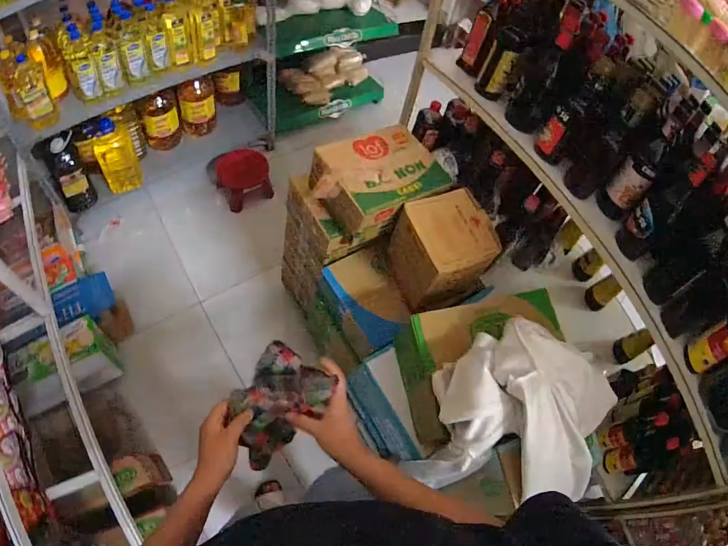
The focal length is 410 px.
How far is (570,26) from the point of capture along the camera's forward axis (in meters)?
0.668

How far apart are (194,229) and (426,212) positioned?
3.382 ft

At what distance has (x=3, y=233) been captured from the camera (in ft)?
3.423

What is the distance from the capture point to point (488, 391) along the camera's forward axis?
0.635 metres

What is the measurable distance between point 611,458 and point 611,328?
39.6cm

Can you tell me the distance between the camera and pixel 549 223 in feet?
3.700

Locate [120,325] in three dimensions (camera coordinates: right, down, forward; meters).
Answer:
(-0.861, 0.195, 1.265)

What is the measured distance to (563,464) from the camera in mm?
587

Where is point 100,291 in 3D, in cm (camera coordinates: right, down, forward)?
(-80.9, 6.3, 107.8)

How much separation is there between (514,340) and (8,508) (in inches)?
33.03

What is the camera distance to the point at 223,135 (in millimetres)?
1624

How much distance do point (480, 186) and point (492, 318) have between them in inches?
16.50

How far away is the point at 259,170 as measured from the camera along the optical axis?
1609mm

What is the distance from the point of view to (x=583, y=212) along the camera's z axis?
749 millimetres

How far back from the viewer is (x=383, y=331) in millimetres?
915

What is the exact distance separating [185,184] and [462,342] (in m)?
1.344

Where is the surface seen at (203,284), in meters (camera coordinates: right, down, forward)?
(-0.589, 0.043, 1.427)
